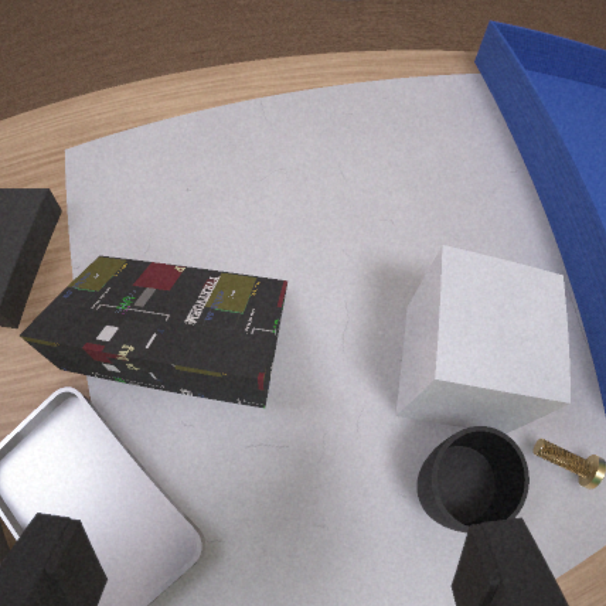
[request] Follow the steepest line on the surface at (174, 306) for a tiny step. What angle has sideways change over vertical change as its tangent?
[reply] 57°
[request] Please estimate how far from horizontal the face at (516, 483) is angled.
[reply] 88°
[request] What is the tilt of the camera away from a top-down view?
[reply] 27°
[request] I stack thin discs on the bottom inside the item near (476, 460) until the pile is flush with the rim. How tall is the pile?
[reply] 2.2 cm
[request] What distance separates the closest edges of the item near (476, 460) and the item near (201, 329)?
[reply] 6.5 cm
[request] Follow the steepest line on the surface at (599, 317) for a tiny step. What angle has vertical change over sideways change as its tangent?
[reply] 90°
